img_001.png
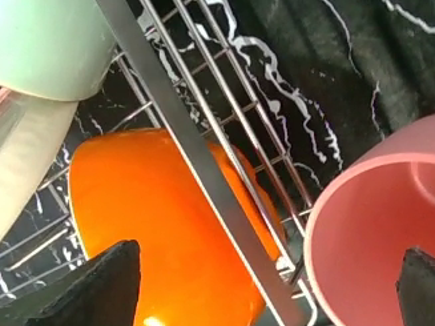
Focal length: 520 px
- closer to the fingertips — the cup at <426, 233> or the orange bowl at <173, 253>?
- the orange bowl
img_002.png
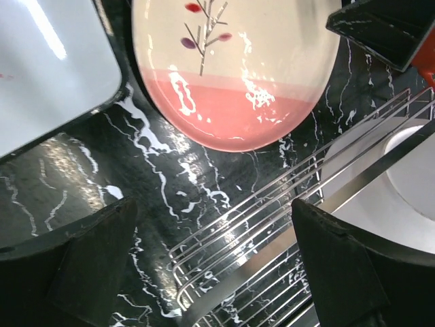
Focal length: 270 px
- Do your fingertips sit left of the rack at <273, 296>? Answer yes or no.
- yes
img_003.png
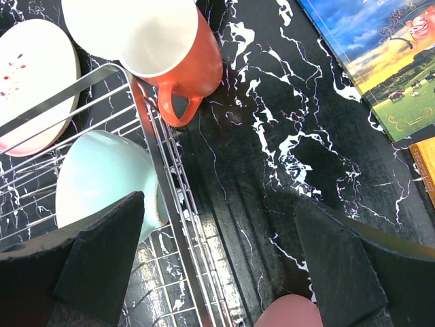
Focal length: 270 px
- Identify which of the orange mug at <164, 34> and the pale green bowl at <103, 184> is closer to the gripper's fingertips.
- the pale green bowl
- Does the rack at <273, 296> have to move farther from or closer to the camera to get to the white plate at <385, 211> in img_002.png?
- closer
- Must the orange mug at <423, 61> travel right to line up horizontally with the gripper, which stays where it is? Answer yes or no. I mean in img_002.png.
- no
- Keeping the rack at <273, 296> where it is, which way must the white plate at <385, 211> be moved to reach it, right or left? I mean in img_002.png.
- left
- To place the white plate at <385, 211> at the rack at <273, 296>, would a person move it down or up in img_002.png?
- down
